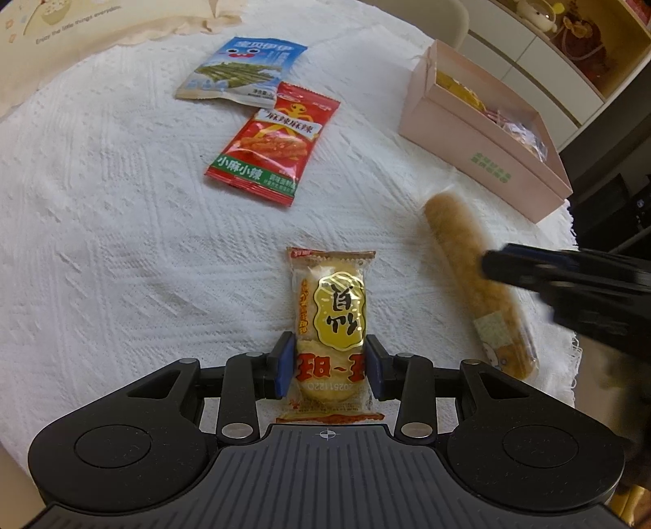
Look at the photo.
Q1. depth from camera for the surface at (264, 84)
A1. 21.4 cm

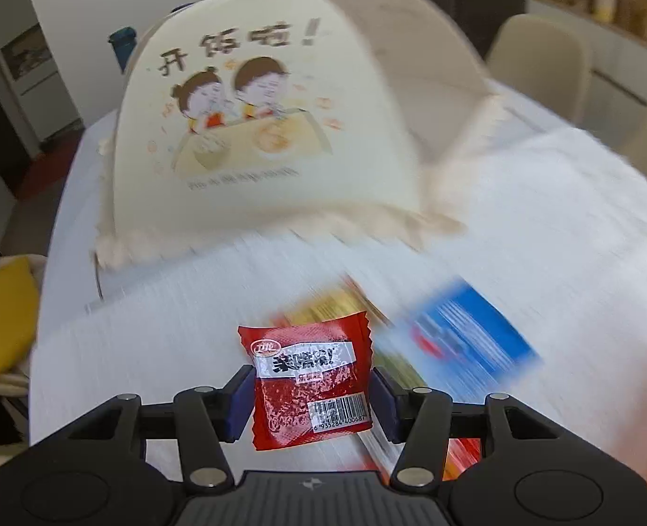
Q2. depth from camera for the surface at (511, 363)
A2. 22.7 cm

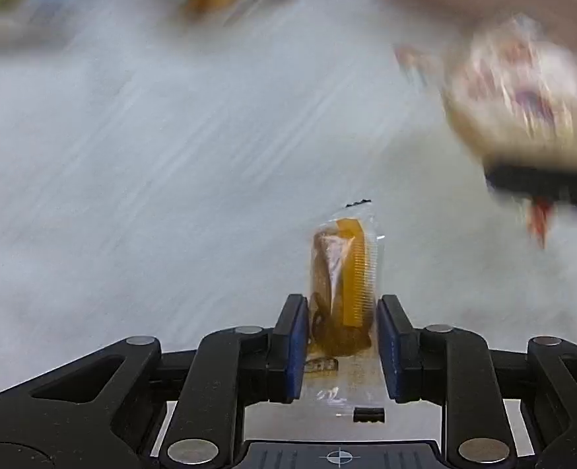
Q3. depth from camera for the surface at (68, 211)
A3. 17.3 cm

